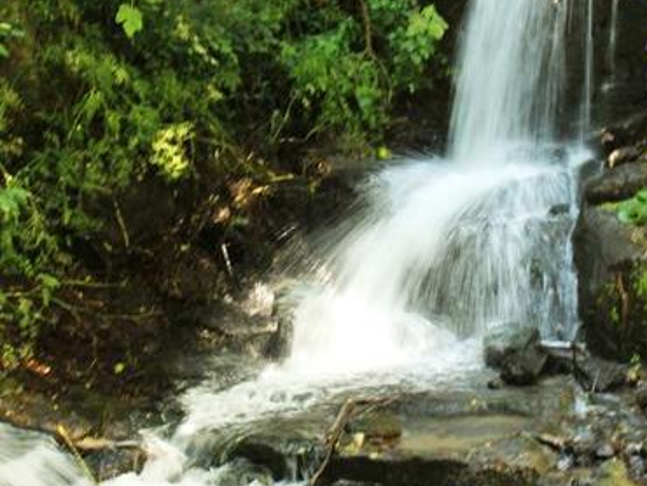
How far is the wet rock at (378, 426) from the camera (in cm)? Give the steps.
Edges: (347, 430), (402, 428)
Actual size ≈ 35.6 cm
Size in the image = √((402 − 347)² + (430 − 428)²) = 55 px
Focal length ≈ 990 px
Distance from the camera = focal length × actual size ÷ size in the image = 990 × 35.6 ÷ 55 = 640.8 cm
